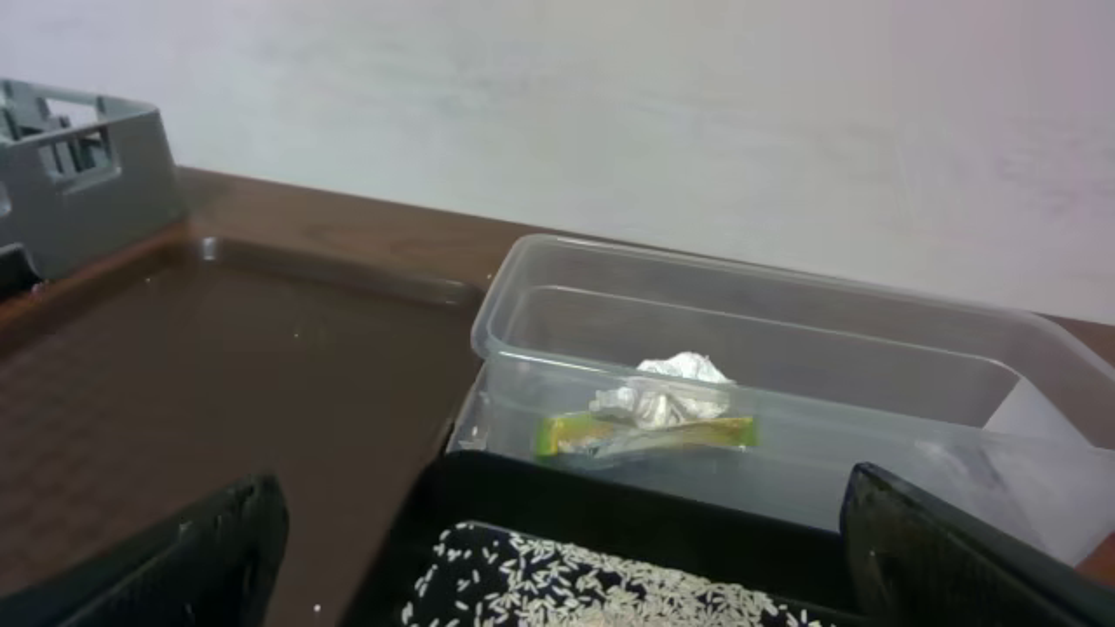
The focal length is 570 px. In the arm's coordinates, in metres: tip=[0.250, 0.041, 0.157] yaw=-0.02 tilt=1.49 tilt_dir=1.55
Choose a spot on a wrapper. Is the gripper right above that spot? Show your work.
Wrapper: at (643, 438)
Spot straight below the gripper: below the picture
Offset right in the picture ≈ 0.057 m
Offset up in the picture ≈ 0.161 m
Picture right, in the arm's axes = (cos(yaw), sin(yaw)) = (cos(-0.02), sin(-0.02)) = (1.000, -0.020)
Picture up, in the arm's axes = (-sin(yaw), cos(yaw)) = (0.020, 1.000)
Move = offset right * picture right + offset up * picture up = 0.057 * (1.000, -0.020) + 0.161 * (0.020, 1.000) = (0.060, 0.160) m
Target = tip + move = (0.250, 0.041) + (0.060, 0.160) = (0.310, 0.201) m
Distance to move = sqrt(0.060^2 + 0.160^2) = 0.171 m
Lined up (within 0.02 m)? 0.171 >= 0.02, so no
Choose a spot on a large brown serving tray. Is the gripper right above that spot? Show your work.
Large brown serving tray: at (209, 384)
Spot straight below the gripper: below the picture
Offset right in the picture ≈ -0.203 m
Offset up in the picture ≈ 0.214 m
Picture right, in the arm's axes = (cos(yaw), sin(yaw)) = (cos(-0.02), sin(-0.02)) = (1.000, -0.020)
Picture up, in the arm's axes = (-sin(yaw), cos(yaw)) = (0.020, 1.000)
Move = offset right * picture right + offset up * picture up = -0.203 * (1.000, -0.020) + 0.214 * (0.020, 1.000) = (-0.199, 0.218) m
Target = tip + move = (0.250, 0.041) + (-0.199, 0.218) = (0.051, 0.259) m
Distance to move = sqrt((-0.199)^2 + 0.218^2) = 0.295 m
Lined up (within 0.02 m)? 0.295 >= 0.02, so no
